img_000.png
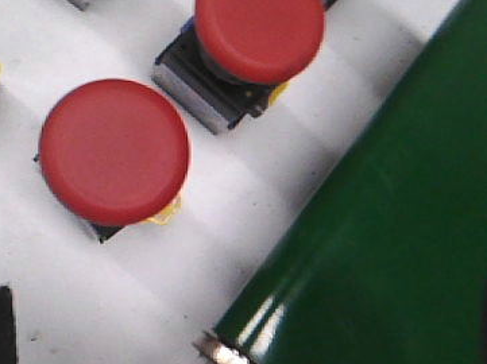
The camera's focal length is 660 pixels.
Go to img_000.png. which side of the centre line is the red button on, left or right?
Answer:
left
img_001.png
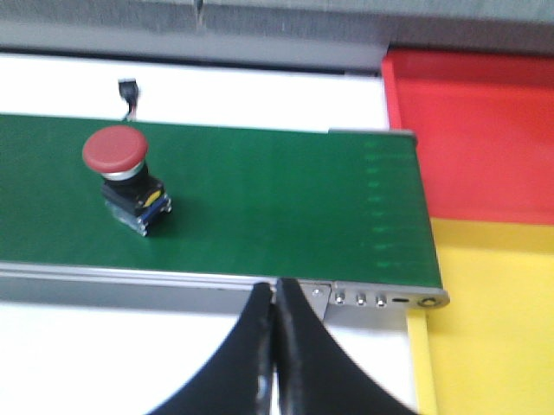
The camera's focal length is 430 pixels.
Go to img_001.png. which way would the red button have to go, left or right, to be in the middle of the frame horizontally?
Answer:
right
